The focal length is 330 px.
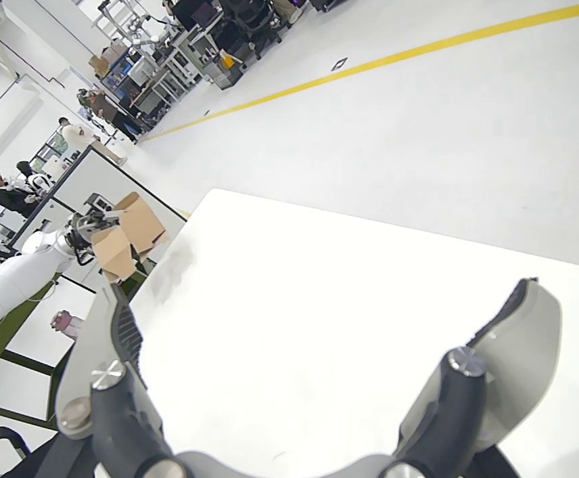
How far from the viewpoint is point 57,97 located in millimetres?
5417

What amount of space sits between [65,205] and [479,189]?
1.801 metres

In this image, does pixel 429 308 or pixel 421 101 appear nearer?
pixel 429 308

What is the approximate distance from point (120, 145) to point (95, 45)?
4.761 feet

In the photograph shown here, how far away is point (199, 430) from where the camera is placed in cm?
43.2

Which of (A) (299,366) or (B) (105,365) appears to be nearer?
(B) (105,365)

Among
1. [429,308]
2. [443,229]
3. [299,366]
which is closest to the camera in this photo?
[429,308]

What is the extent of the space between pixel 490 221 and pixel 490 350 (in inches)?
43.88

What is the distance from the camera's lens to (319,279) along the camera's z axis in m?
0.446

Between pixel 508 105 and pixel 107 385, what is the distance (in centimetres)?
158.3

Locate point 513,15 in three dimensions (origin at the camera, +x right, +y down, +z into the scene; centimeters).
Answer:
(112.3, -113.1, 154.6)

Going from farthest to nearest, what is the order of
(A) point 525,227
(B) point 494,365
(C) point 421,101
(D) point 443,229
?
(C) point 421,101, (D) point 443,229, (A) point 525,227, (B) point 494,365

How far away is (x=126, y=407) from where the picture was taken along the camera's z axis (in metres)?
0.070

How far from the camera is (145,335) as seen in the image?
68.5 cm

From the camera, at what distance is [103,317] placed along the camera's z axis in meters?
0.097

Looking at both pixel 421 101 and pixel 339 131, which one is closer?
pixel 421 101

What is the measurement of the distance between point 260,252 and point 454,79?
1523mm

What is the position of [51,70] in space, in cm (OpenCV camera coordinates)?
(-389.1, -276.5, 531.5)

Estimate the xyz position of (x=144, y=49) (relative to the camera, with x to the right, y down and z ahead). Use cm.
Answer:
(-202.8, -265.4, 462.2)

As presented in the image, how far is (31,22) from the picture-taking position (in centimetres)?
437.4

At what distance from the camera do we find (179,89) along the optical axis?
490.4cm

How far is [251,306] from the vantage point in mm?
510

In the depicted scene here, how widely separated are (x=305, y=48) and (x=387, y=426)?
357.5 centimetres
